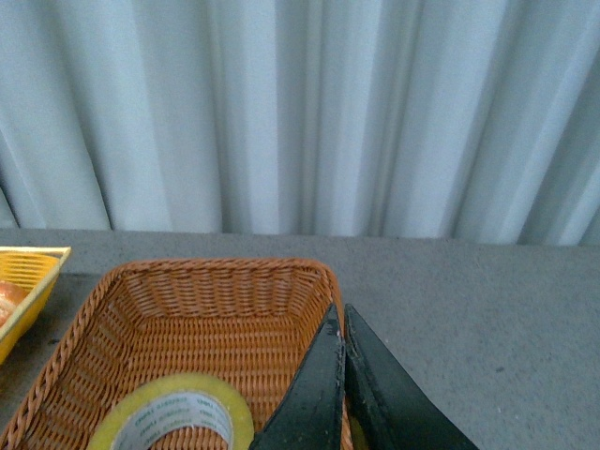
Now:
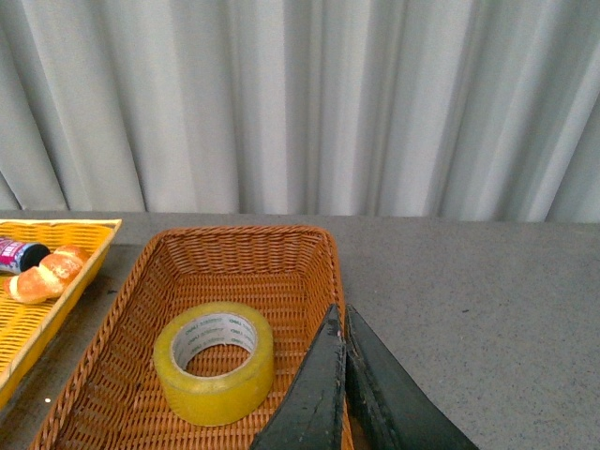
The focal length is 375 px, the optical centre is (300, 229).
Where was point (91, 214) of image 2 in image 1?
[44, 232]
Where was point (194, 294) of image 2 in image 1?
[158, 348]
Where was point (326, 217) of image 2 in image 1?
[325, 239]
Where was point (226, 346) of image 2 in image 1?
[195, 429]
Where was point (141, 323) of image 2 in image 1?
[80, 400]
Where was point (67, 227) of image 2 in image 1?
[4, 256]
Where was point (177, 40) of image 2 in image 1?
[141, 23]
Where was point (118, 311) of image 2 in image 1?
[43, 390]
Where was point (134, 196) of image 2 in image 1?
[96, 211]
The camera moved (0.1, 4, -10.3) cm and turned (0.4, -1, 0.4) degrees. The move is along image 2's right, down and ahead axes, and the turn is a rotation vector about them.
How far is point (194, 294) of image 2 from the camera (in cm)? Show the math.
In image 1: (158, 348)
Lens distortion: small
Corrected for the turn = (158, 348) rotated by (-0.4, 1, -0.4) degrees = (166, 351)
Parallax in y = 351 - 294 = 57 px
Pixels from centre = 351 - 229 = 122 px
Depth = (focal length * move down - pixels from centre * move ahead) / parallax = (375 * 4 - 122 * (-10.3)) / 57 = (1500 - (-1256.6)) / 57 = 2756.6 / 57 = 48.4 cm
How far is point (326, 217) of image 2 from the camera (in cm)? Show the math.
In image 1: (325, 239)
Lens distortion: small
Corrected for the turn = (325, 239) rotated by (-0.4, 1, -0.4) degrees = (332, 241)
Parallax in y = 241 - 217 = 24 px
Pixels from centre = 241 - 229 = 12 px
Depth = (focal length * move down - pixels from centre * move ahead) / parallax = (375 * 4 - 12 * (-10.3)) / 24 = (1500 - (-123.6)) / 24 = 1623.6 / 24 = 67.6 cm
